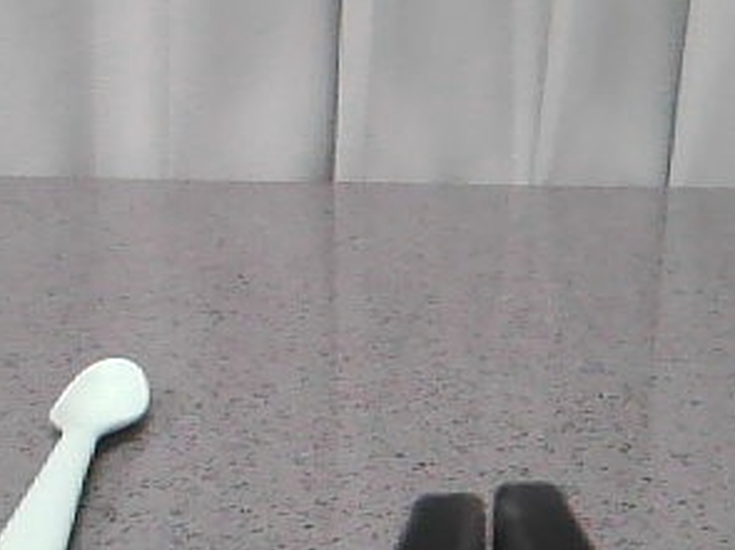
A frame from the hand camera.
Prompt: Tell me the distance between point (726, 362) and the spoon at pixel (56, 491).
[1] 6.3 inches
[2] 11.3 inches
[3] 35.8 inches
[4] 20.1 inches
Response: 2

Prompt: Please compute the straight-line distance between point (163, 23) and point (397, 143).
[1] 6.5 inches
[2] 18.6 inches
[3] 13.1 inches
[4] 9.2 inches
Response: 1

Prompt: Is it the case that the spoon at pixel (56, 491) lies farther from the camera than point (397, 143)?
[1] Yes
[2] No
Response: 2

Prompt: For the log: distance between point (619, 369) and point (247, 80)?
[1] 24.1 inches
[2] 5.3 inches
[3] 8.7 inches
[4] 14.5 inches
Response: 4

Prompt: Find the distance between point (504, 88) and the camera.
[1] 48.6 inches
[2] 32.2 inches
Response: 2

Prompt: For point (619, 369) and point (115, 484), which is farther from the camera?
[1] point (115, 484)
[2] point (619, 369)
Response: 2

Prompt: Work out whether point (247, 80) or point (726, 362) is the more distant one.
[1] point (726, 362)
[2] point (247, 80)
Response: 2

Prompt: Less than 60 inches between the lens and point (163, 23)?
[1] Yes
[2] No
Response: 1

